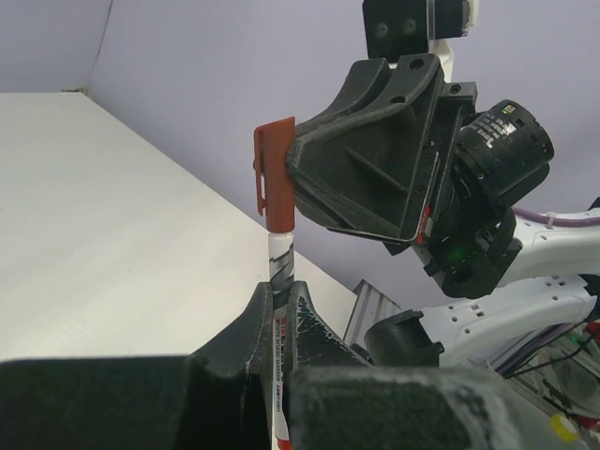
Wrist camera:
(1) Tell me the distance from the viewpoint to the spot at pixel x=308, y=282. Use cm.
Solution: It's 66.1 centimetres away.
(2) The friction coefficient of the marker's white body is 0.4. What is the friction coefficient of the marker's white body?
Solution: It is 0.4.
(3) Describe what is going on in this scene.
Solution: Two robot grippers are working on a slim marker-like object, with one holding its white body and the other holding its orange-red end. A pale flat surface is on the left, and white and black robot arm parts are on the right. A plain, light purplish-grey wall is in the background.
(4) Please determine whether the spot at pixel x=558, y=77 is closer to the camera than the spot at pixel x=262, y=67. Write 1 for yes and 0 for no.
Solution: 1
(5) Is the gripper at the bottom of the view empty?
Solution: No, its fingers are closed around a slim white object.
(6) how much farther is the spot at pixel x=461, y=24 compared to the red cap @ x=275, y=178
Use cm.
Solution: About 8.5 centimetres.
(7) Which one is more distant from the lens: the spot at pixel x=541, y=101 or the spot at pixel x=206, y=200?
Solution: Looks like the spot at pixel x=206, y=200.
